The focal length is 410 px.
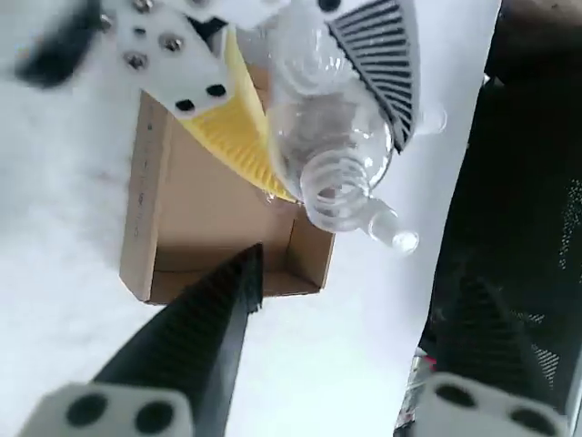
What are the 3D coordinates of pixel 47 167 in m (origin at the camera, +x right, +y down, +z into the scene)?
(-0.156, -0.030, 0.272)

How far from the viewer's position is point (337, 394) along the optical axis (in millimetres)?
474

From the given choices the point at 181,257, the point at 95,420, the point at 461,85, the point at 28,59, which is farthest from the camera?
the point at 461,85

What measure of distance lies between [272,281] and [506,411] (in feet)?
0.98

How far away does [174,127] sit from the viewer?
0.31m

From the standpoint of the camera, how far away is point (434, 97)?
519mm

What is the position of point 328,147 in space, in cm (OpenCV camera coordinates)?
(1.6, -2.5, 15.4)

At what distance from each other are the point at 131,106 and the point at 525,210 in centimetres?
48.5

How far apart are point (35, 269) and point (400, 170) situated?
0.38 m

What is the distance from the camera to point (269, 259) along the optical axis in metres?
0.38

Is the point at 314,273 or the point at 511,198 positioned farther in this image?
the point at 511,198

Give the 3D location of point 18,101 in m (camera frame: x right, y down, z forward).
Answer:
(-0.162, -0.068, 0.251)

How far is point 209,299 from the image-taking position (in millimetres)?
113

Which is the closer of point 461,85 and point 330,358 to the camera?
point 330,358

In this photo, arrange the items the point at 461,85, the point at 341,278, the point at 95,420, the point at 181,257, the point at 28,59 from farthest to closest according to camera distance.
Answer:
the point at 461,85, the point at 341,278, the point at 181,257, the point at 28,59, the point at 95,420

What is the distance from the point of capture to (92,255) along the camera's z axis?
0.971 feet

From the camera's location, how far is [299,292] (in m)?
0.35

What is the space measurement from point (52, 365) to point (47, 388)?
0.01 meters

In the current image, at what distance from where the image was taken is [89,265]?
0.29 m

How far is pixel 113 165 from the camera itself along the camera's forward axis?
0.964 ft

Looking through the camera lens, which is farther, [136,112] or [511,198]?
[511,198]

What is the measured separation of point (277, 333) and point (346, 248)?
0.387ft

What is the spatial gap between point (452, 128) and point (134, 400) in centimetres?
56.1
